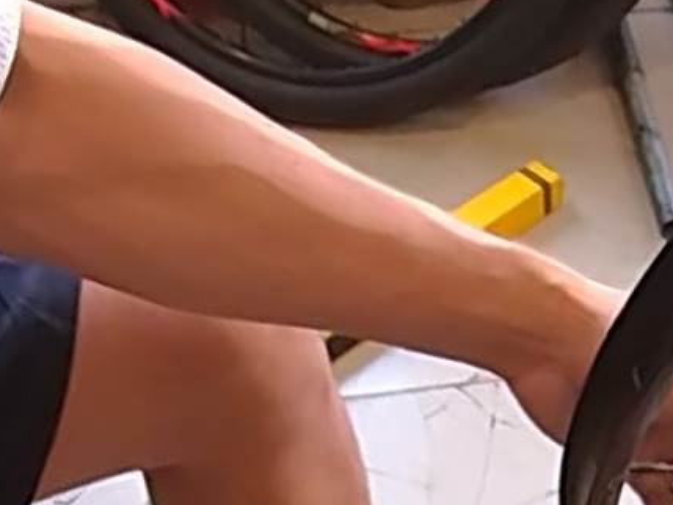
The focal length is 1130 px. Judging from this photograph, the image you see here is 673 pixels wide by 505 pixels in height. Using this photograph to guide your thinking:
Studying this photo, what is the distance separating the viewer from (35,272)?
522 mm

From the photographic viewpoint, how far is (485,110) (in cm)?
135.0

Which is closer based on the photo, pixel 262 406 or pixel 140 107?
pixel 140 107

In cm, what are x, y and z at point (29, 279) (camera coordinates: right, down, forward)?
(-13.3, 1.1, 52.1)

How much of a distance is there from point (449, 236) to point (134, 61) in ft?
0.458

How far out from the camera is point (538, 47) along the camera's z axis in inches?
53.16

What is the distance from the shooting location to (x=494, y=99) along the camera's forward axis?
1.363m

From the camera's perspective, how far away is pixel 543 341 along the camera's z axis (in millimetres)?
463

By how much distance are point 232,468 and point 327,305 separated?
0.635ft

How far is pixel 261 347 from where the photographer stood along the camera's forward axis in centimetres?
56.3

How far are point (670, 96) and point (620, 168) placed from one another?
0.498 feet

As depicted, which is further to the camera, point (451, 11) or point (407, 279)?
point (451, 11)

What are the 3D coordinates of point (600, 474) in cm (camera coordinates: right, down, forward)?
(9.5, 7.9, 40.0)

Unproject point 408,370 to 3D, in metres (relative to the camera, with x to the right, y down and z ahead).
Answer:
(0.073, 0.116, 1.120)

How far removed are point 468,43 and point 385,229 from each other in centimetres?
96.1

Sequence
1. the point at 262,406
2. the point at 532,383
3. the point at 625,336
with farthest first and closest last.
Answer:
the point at 262,406
the point at 532,383
the point at 625,336

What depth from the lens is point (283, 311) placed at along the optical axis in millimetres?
451

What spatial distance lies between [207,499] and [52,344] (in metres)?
0.161

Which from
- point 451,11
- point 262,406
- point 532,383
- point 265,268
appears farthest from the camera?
point 451,11

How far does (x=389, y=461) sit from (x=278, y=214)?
0.655 metres

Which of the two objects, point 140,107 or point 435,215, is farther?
point 435,215

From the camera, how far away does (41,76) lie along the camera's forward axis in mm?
396

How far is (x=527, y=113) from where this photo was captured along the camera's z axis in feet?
4.407
